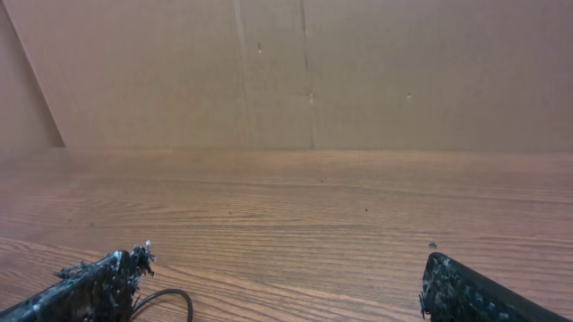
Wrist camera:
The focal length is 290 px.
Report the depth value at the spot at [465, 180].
18.2 inches
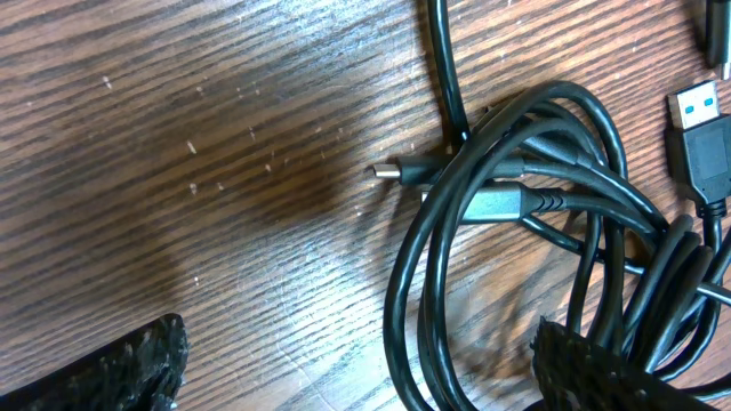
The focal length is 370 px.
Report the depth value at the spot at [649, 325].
4.4 inches
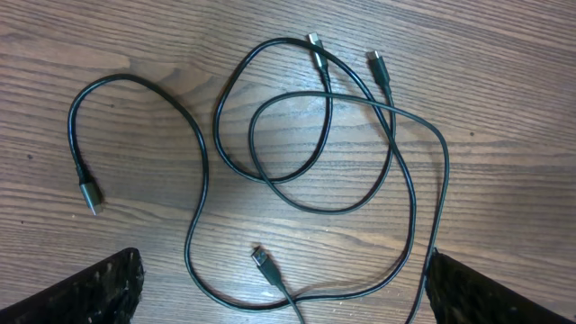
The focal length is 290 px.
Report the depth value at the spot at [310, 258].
11.7 inches
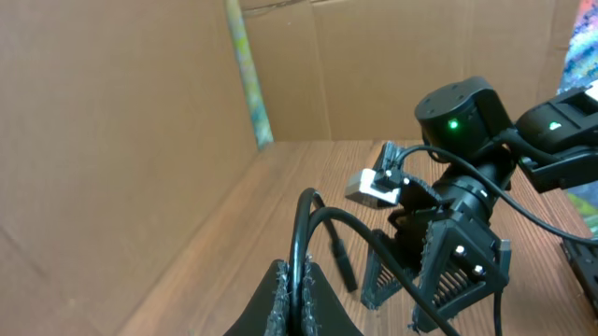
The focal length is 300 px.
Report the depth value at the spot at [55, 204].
17.7 inches
